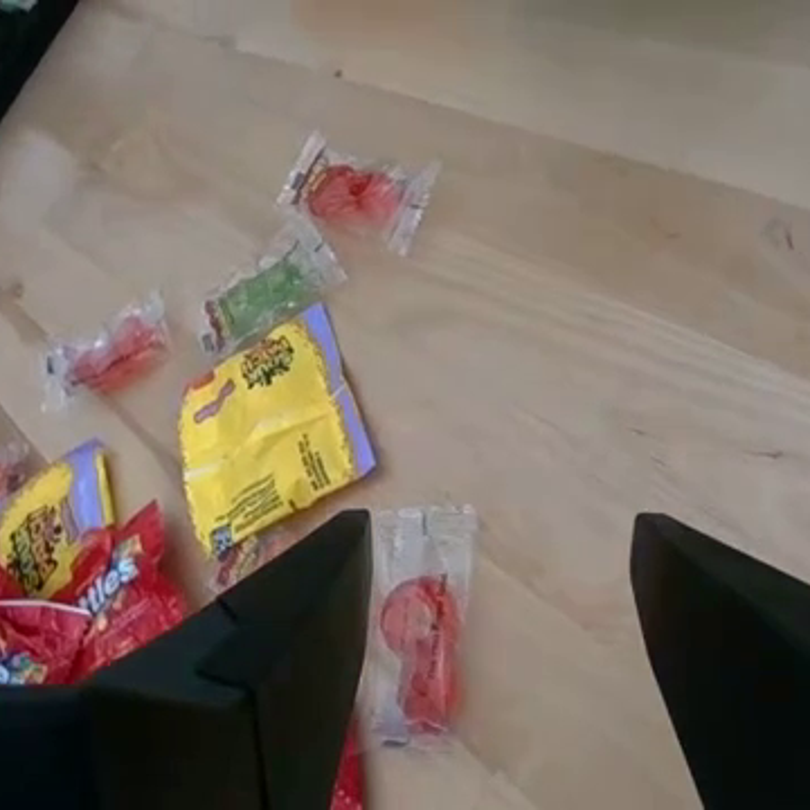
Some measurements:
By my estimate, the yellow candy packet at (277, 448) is 10.7 inches from the camera.
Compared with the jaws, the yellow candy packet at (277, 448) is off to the left.
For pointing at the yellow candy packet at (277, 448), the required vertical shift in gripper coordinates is down.
